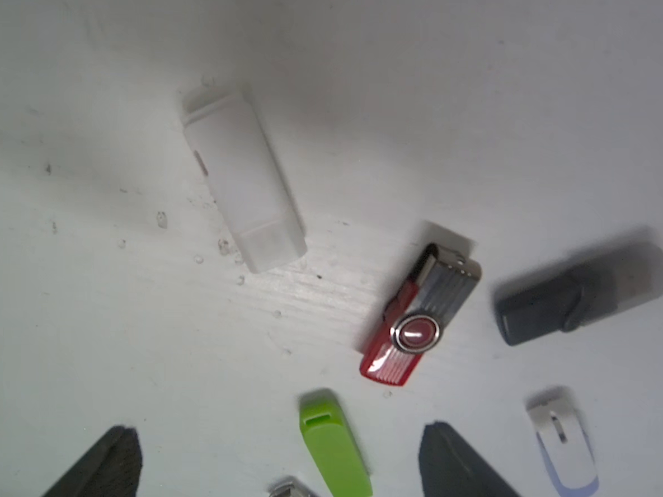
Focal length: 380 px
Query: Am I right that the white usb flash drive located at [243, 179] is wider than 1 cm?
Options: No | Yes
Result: Yes
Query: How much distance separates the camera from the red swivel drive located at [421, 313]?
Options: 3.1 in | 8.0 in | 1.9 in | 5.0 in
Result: 5.0 in
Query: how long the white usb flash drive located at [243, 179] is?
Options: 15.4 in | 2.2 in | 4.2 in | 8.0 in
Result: 2.2 in
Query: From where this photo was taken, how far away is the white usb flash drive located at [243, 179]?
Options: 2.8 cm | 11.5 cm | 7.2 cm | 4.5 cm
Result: 11.5 cm
